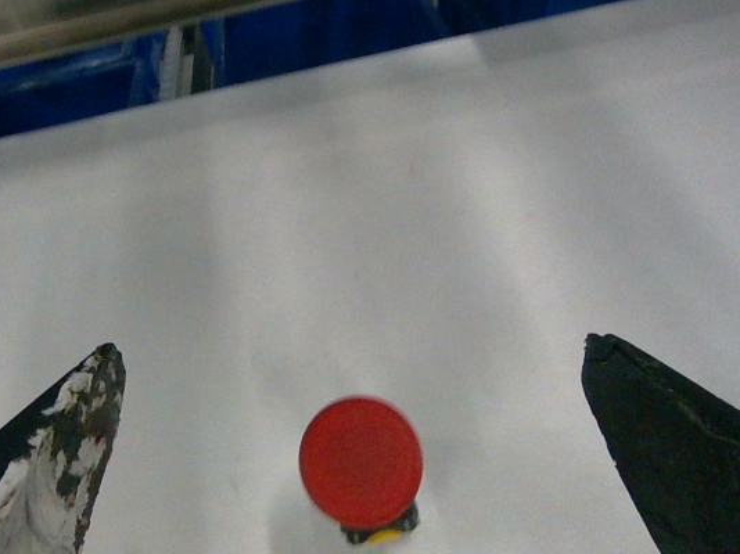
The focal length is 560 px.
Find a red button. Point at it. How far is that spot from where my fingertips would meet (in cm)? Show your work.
Where the fingertips would meet: at (357, 360), depth: about 10.0 cm
Red button: at (360, 460), depth: about 17.1 cm
Ahead = object depth - fingertip depth = 17.1 - 10.0 = 7.1 cm
Right of the fingertips: about 0.7 cm
Down from the fingertips: about 4.7 cm
Distance = sqrt(ahead^2 + right^2 + down^2) = sqrt(7.1^2 + 0.7^2 + 4.7^2) = 8.5 cm
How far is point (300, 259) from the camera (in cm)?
30.6
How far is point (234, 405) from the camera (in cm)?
26.5
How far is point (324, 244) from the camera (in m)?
0.309
